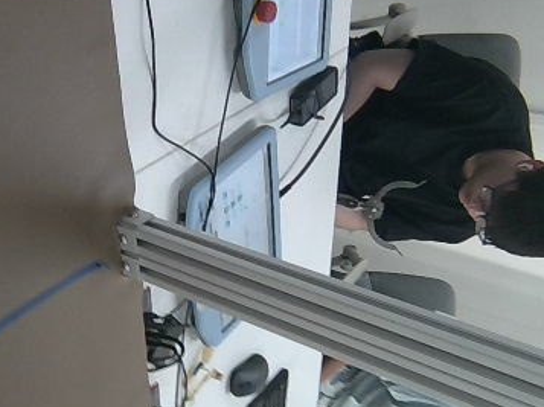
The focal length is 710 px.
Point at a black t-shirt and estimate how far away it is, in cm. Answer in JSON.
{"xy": [454, 108], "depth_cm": 156.9}
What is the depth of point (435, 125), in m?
1.61
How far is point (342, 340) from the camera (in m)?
0.58
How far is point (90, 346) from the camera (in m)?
0.71
